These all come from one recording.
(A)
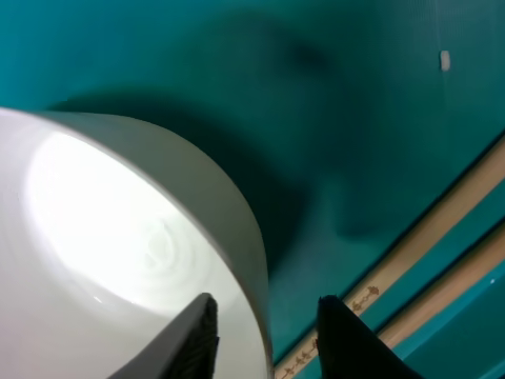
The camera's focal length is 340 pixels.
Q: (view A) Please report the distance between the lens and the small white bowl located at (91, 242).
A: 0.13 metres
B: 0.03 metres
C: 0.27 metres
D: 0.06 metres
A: A
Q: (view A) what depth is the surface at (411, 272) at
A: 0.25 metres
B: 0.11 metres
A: B
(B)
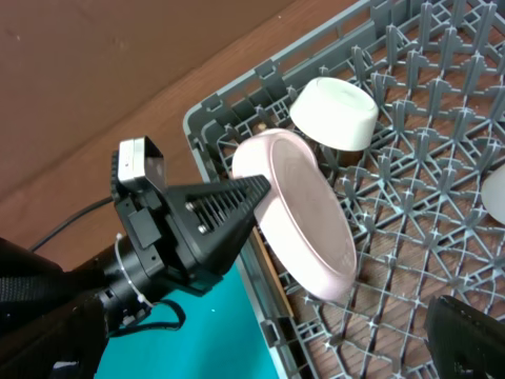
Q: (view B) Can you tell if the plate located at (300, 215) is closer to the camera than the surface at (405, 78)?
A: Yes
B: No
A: A
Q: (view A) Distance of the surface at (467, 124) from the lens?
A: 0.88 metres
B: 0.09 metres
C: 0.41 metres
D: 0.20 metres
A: B
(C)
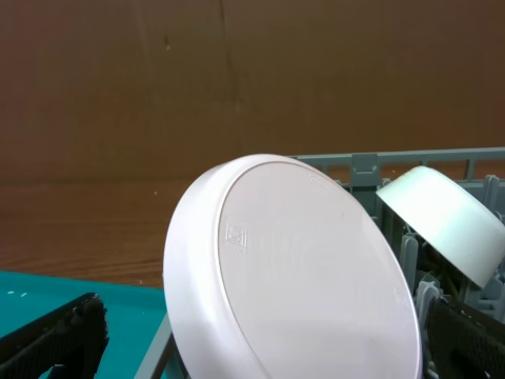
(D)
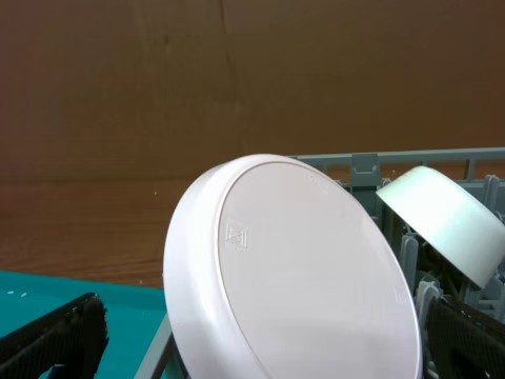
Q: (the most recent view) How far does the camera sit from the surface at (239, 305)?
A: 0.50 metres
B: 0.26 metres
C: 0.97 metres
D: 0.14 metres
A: D
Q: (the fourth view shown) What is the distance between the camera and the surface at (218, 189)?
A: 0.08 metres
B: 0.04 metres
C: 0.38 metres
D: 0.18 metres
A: D
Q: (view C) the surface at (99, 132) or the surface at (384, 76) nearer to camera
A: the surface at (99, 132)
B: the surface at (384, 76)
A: B
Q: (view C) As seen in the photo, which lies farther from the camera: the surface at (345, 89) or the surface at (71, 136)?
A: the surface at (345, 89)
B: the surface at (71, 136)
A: B
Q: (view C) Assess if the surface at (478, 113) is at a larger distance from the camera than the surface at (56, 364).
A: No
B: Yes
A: B
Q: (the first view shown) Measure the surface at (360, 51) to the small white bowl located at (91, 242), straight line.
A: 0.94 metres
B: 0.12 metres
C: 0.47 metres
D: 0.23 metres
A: B
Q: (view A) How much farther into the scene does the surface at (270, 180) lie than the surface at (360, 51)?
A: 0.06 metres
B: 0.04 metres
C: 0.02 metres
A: C
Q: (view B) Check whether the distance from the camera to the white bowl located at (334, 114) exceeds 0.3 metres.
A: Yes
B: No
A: A
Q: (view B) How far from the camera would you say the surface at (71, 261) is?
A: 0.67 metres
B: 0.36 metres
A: A
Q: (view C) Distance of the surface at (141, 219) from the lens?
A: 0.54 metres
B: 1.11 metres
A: A
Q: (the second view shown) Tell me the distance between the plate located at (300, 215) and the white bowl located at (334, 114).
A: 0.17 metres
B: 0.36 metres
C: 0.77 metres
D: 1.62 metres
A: A
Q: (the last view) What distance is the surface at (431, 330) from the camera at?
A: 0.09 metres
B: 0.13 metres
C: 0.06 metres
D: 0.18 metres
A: A
